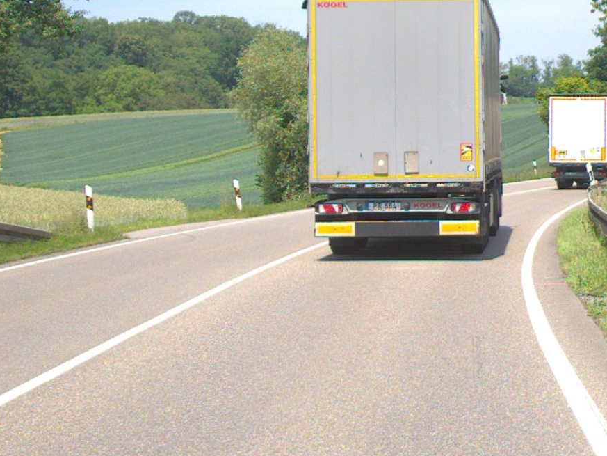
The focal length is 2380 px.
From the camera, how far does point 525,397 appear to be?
1517cm

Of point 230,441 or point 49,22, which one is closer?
point 230,441

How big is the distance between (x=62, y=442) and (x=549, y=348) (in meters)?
6.96

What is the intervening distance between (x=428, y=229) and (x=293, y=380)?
17.3 m

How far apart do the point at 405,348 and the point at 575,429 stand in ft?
18.6

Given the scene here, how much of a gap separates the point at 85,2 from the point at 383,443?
5155cm

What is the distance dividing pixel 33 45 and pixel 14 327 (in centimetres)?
4140

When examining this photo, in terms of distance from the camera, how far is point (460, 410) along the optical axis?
47.0 ft

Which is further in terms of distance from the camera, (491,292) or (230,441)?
(491,292)

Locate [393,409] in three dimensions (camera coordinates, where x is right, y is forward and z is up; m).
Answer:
(0.55, 14.38, -1.09)

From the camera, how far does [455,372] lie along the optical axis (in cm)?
1694

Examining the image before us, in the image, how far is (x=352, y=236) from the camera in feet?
111

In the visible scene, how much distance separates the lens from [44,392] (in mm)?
15726

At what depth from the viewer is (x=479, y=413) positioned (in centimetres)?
1420

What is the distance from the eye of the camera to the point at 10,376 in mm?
16949

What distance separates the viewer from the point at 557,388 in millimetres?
15706

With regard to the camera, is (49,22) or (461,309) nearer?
(461,309)

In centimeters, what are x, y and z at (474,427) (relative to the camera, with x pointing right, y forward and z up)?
(97, 1345, -112)

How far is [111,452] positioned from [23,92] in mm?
51283

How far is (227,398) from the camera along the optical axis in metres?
15.3

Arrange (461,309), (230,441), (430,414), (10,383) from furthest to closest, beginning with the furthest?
1. (461,309)
2. (10,383)
3. (430,414)
4. (230,441)

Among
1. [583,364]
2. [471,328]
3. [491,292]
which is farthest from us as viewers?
[491,292]

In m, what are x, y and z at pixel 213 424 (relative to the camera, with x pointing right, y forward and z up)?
(-0.51, 13.74, -1.12)
